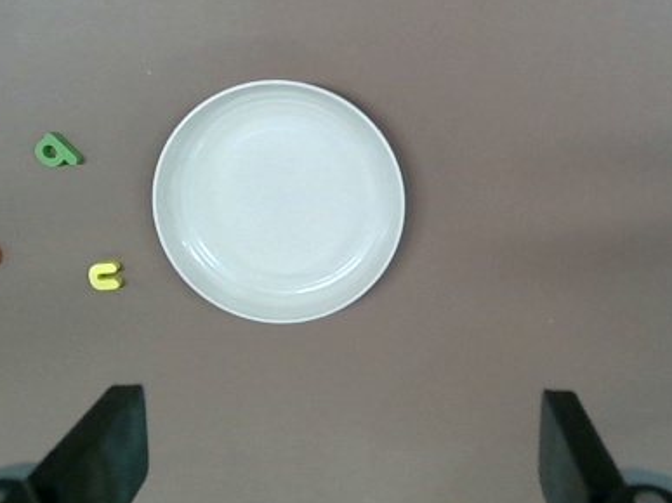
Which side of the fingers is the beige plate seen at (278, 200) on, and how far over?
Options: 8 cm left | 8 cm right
8 cm left
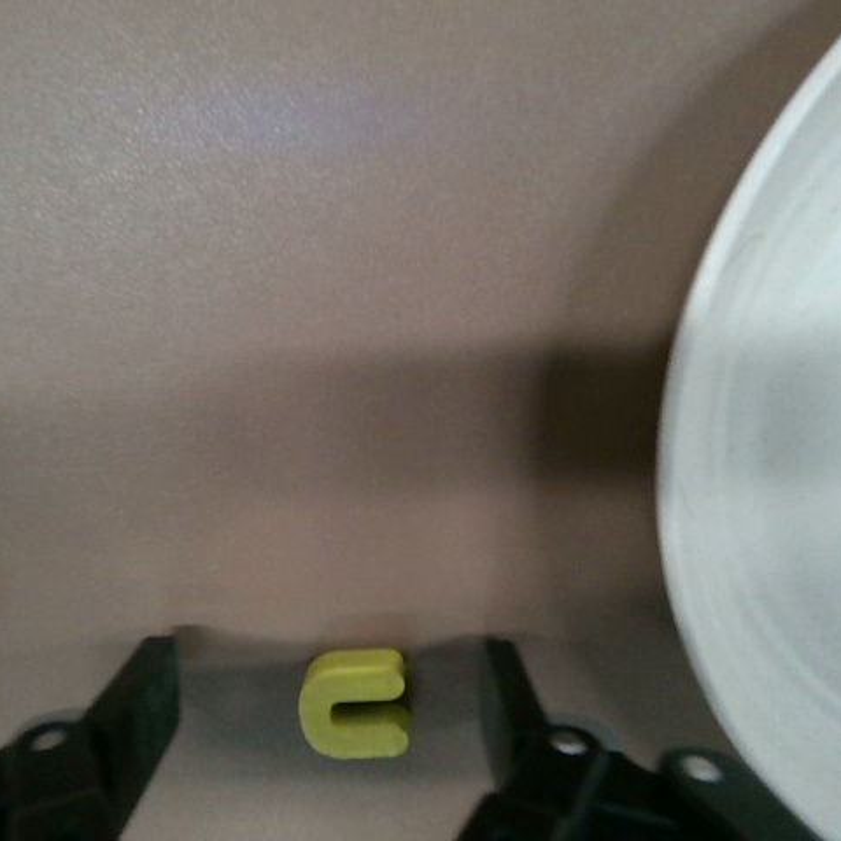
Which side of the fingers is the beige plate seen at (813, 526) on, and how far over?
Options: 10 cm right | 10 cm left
10 cm right
